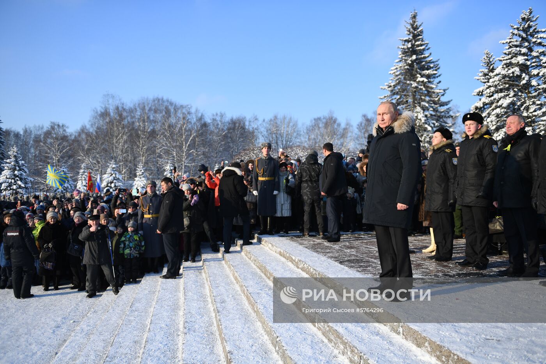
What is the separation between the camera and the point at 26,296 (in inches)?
359

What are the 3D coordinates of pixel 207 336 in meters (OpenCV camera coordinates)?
(-0.75, 1.77, 4.43)

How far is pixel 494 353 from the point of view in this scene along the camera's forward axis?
8.02 feet

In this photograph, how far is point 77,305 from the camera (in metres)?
8.27

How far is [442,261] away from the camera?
5.68m

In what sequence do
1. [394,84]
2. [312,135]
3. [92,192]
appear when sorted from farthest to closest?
[312,135]
[394,84]
[92,192]

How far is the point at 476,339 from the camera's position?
265 cm

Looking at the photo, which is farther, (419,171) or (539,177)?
(539,177)

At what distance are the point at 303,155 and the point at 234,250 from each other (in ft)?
110

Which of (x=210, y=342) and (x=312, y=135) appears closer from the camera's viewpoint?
(x=210, y=342)

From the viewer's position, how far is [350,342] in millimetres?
3031

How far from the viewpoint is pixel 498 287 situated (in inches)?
157

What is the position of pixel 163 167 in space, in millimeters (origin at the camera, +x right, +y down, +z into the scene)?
(-15415, -2033, 54406)

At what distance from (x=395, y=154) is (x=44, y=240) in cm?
921

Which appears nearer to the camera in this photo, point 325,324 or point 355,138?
point 325,324

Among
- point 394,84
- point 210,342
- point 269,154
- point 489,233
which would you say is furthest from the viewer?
point 394,84

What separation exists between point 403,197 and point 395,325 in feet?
3.72

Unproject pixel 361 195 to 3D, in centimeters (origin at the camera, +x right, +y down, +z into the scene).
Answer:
(232, 36, 1013)

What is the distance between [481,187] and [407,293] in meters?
2.29

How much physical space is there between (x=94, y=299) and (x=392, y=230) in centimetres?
749

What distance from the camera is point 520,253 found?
465cm

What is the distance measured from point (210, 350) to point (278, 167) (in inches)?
233

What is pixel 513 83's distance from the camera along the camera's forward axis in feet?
89.5
